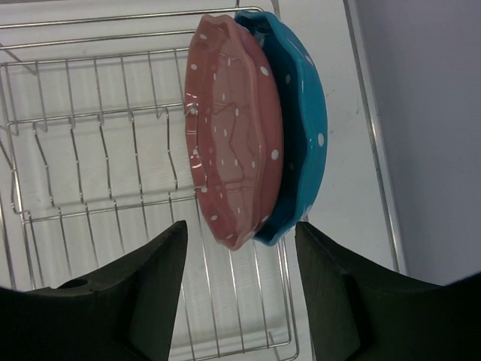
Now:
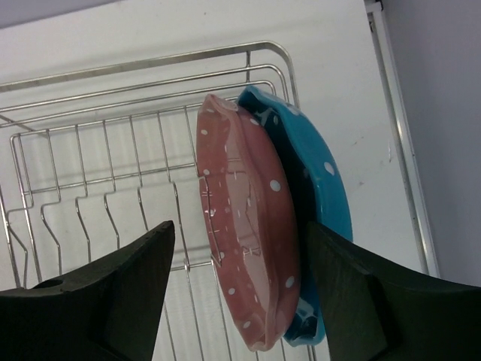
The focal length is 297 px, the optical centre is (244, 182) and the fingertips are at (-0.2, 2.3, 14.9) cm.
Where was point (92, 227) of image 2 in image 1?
[81, 160]
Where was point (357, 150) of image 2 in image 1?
[328, 101]
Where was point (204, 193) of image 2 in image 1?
[190, 132]
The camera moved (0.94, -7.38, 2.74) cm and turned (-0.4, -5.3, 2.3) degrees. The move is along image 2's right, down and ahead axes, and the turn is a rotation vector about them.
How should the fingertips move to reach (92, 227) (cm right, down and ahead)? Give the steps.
Match in image 1: (81, 160)
Lens distortion: small
With the camera's turn undone = (81, 160) rotated by (0.4, 5.3, -2.3) degrees = (114, 165)
Parallax in y = 165 - 227 = -62 px
Pixels from centre = 165 - 182 = -17 px
Depth = (focal length * move down - pixels from centre * move ahead) / parallax = (297 * (-7.38) - (-17) * 2.74) / (-62) = (-2191.86 - (-46.58)) / (-62) = -2145.28 / (-62) = 34.6 cm
Right of the camera ≈ -18.0 cm
Down from the camera ≈ 5.3 cm
From the fingertips = (right, down, depth) - fingertips = (-18.0, 5.3, 34.6) - (-0.2, 2.3, 14.9) = (-17.8, 3.0, 19.7) cm
Between the fingers? no
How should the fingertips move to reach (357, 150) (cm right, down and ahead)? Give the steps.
Match in image 1: (328, 101)
Lens distortion: small
With the camera's turn undone = (328, 101) rotated by (0.4, 5.3, -2.3) degrees = (355, 92)
Parallax in y = 92 - 150 = -58 px
Pixels from centre = 92 - 182 = -90 px
Depth = (focal length * move down - pixels from centre * move ahead) / parallax = (297 * (-7.38) - (-90) * 2.74) / (-58) = (-2191.86 - (-246.6)) / (-58) = -1945.26 / (-58) = 33.5 cm
Right of the camera = (x - centre x) * depth / focal length = (357 - 244) * 33.5 / 297 = 12.7 cm
Down from the camera = (y - centre y) * depth / focal length = (150 - 182) * 33.5 / 297 = -3.6 cm
From the fingertips = (right, down, depth) - fingertips = (12.7, -3.6, 33.5) - (-0.2, 2.3, 14.9) = (12.9, -5.9, 18.6) cm
Between the fingers? no
